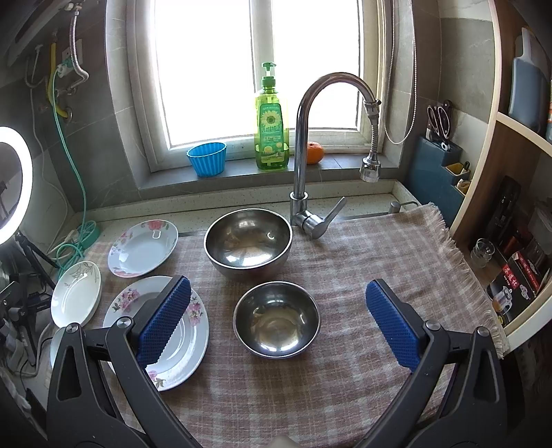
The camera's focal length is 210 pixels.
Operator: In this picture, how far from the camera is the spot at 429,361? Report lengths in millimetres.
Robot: About 45 mm
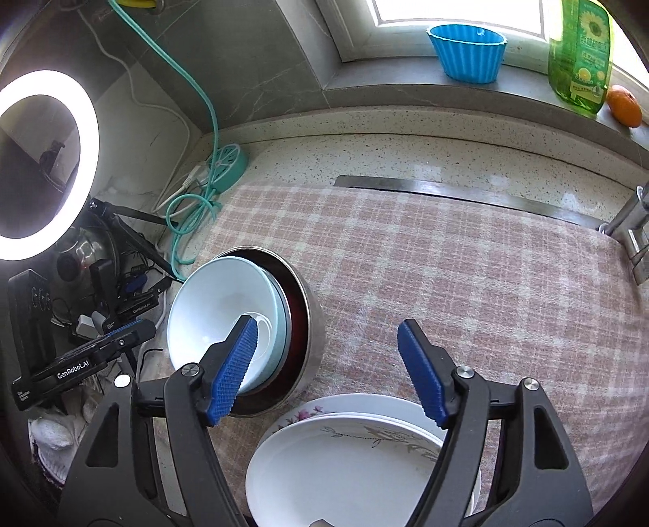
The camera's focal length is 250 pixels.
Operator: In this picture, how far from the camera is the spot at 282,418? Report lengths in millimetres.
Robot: About 182 mm
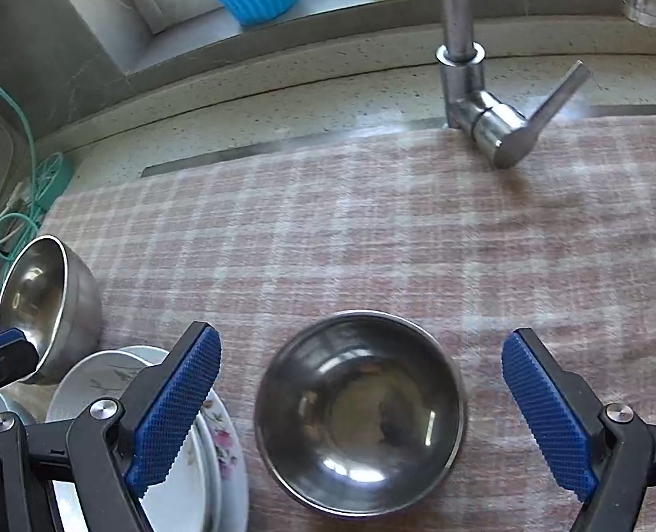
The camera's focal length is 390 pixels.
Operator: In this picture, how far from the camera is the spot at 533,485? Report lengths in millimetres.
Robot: About 185 mm
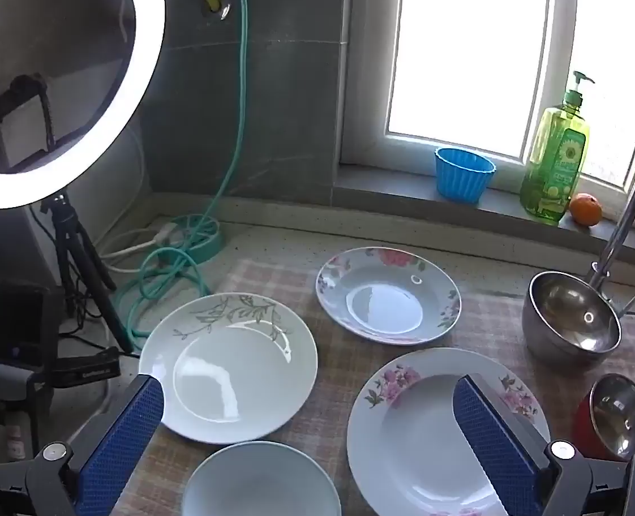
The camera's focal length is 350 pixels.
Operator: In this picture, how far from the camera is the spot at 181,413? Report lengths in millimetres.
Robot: About 282 mm
